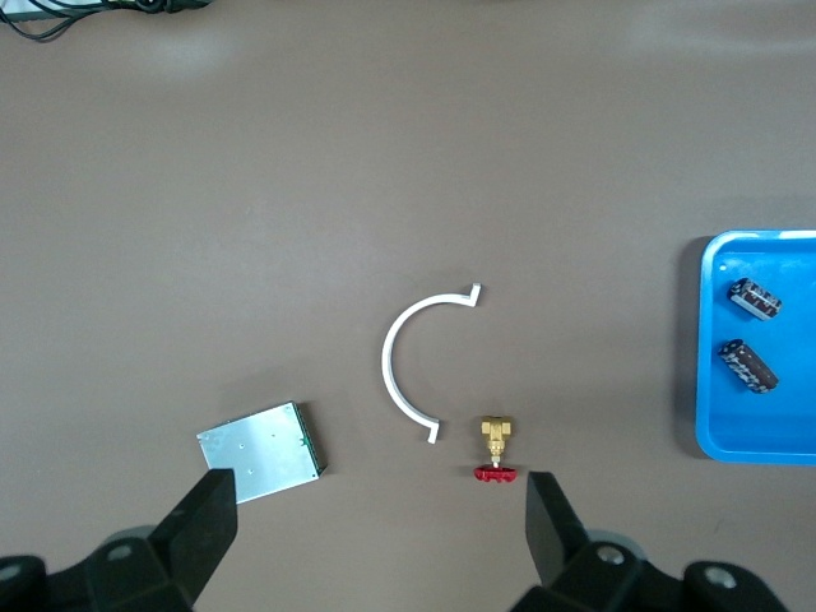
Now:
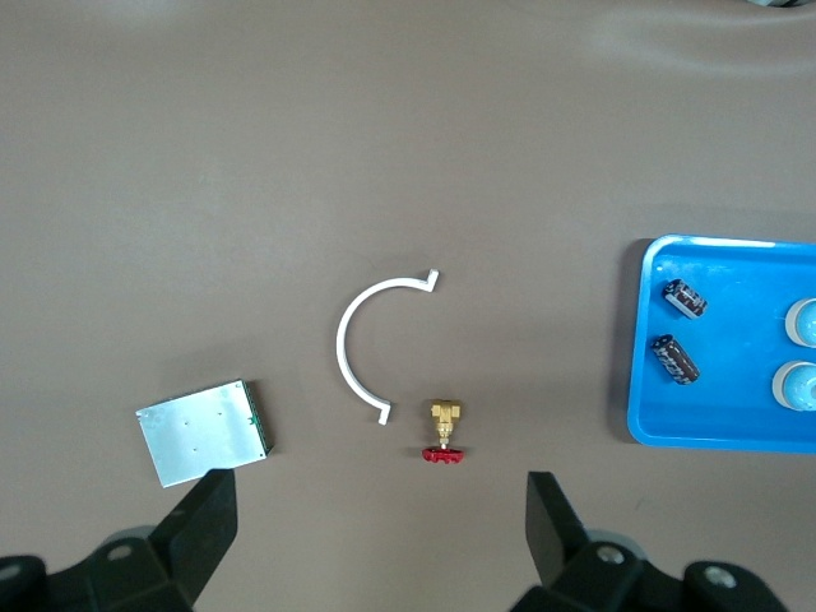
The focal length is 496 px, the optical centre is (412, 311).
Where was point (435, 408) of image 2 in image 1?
[485, 425]
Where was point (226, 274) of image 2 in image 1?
[274, 300]
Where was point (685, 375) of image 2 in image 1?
[761, 383]
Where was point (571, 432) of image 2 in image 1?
[634, 448]
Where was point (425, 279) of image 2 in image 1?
[467, 294]
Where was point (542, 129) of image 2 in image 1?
[582, 131]
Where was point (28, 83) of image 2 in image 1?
[98, 138]
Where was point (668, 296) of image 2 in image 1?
[735, 297]
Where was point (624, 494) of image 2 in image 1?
[699, 515]
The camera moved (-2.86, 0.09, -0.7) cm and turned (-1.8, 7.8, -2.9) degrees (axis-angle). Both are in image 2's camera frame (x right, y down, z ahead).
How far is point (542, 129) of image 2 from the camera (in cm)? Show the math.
In image 1: (582, 131)
Lens distortion: small
Without the rotation = (582, 131) rotated by (1.8, -7.8, 2.9) degrees = (520, 127)
Disparity in x = 520 - 542 = -22 px
Pixels from centre = 520 - 412 = 108 px
Depth = (focal length * move right - pixels from centre * move ahead) / disparity = (496 * (-2.86) - 108 * (-0.7)) / (-22) = (-1418.56 - (-75.6)) / (-22) = -1342.96 / (-22) = 61.0 cm
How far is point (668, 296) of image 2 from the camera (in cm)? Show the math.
In image 1: (735, 297)
Lens distortion: small
Without the rotation = (735, 297) rotated by (1.8, -7.8, 2.9) degrees = (647, 297)
Disparity in x = 647 - 668 = -21 px
Pixels from centre = 647 - 412 = 235 px
Depth = (focal length * move right - pixels from centre * move ahead) / disparity = (496 * (-2.86) - 235 * (-0.7)) / (-21) = (-1418.56 - (-164.5)) / (-21) = -1254.06 / (-21) = 59.7 cm
